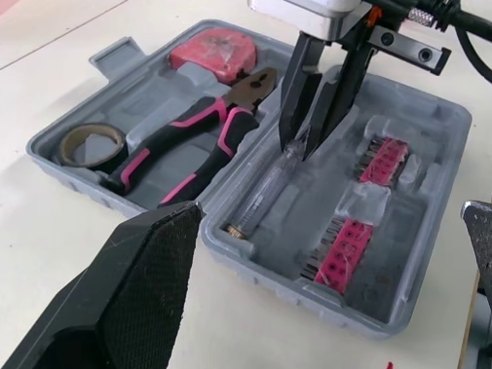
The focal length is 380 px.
Q: If this image were displayed normally, would the tape roll show up on the right or left half?
A: left
Q: Suppose a robot drags the tape roll a little to the right. Relative to the image, is that away from the centre or toward the centre?
A: toward the centre
